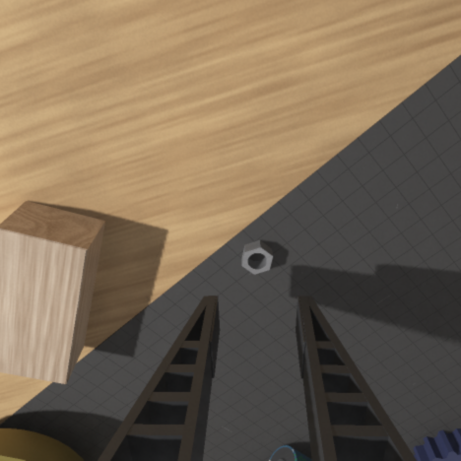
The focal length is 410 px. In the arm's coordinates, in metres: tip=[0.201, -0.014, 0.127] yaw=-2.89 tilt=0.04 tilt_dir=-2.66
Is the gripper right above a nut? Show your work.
Nut: at (260, 264)
Where the gripper would land: (254, 267)
Gap right in the image ≈ 0.003 m
Gap up in the image ≈ 0.003 m
Image right, in the arm's axes = (cos(yaw), sin(yaw)) = (cos(-2.89), sin(-2.89)) = (-0.969, -0.249)
Image up, in the arm's axes = (-sin(yaw), cos(yaw)) = (0.249, -0.969)
Move = gap right · image right + gap up · image up = 0.003 · (-0.969, -0.249) + 0.003 · (0.249, -0.969) = (-0.002, -0.004) m
Target = tip + move = (0.201, -0.014) + (-0.002, -0.004) = (0.199, -0.018) m
Length of the move = √((-0.002)² + (-0.004)²) = 0.004 m
Lined up (within 0.02 m)? 0.004 < 0.02, so yes
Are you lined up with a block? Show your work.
Block: at (43, 291)
Where the gripper would land: (254, 267)
Gap right in the image ≈ -0.087 m
Gap up in the image ≈ 0.007 m (measured parallel to the ground, though from here the point appears below the landing spot)
Image right, in the arm's axes = (cos(yaw), sin(yaw)) = (cos(-2.89), sin(-2.89)) = (-0.969, -0.249)
Image up, in the arm's axes = (-sin(yaw), cos(yaw)) = (0.249, -0.969)
Move = gap right · image right + gap up · image up = -0.087 · (-0.969, -0.249) + 0.007 · (0.249, -0.969) = (0.086, 0.015) m
Target = tip + move = (0.201, -0.014) + (0.086, 0.015) = (0.287, 0.001) m
Length of the move = √(0.086² + 0.015²) = 0.087 m
Lined up (within 0.02 m)? 0.087 ≥ 0.02, so no
